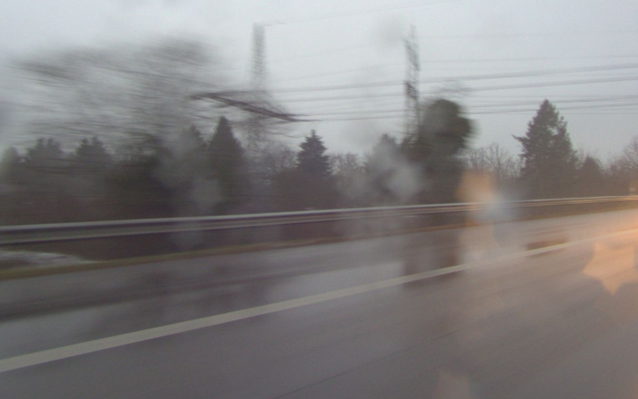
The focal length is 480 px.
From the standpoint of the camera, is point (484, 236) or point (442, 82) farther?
point (442, 82)

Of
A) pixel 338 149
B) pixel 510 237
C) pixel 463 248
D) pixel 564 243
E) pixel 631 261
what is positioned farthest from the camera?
pixel 338 149

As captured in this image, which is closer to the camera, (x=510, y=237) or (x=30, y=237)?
(x=30, y=237)

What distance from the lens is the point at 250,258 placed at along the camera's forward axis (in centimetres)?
921

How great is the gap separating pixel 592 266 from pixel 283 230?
8.85 meters

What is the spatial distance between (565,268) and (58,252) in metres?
10.8

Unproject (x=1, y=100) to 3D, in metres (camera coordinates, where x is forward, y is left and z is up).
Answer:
(14.91, 10.42, 3.13)

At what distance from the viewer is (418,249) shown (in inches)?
419

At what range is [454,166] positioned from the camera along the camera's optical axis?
22.5m

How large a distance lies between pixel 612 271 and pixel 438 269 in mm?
13631

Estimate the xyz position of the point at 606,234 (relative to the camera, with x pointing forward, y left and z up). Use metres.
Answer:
(14.35, -8.26, -0.96)

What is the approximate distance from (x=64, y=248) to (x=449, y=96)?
57.4 ft

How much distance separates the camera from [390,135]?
254 feet

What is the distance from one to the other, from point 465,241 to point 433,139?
418 inches

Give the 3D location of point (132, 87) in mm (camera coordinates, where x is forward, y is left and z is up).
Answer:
(18017, 7258, 4194)

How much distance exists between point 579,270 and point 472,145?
15671mm

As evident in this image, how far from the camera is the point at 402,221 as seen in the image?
20076 mm

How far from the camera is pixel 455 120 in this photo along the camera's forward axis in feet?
71.6

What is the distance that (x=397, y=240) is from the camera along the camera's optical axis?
1203 cm

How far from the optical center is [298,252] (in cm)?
1001

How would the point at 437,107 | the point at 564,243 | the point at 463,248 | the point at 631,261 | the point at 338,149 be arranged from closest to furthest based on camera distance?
the point at 631,261, the point at 463,248, the point at 564,243, the point at 437,107, the point at 338,149

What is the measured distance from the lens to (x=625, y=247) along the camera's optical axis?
11.9 meters

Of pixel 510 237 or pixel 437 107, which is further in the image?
pixel 437 107
